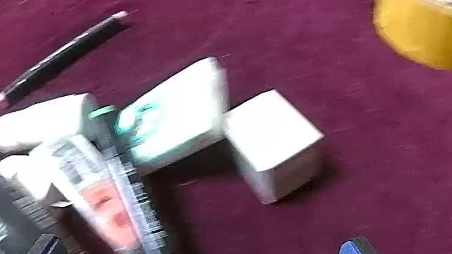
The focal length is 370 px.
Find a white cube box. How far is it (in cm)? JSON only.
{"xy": [274, 150], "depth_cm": 18.2}
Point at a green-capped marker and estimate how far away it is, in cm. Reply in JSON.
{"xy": [148, 216], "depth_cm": 18.3}
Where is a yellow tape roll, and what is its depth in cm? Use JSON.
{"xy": [438, 9], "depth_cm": 20.9}
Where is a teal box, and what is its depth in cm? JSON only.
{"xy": [178, 114], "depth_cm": 20.6}
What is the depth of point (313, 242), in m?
0.184
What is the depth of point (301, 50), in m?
0.279
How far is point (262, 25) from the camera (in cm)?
30.9
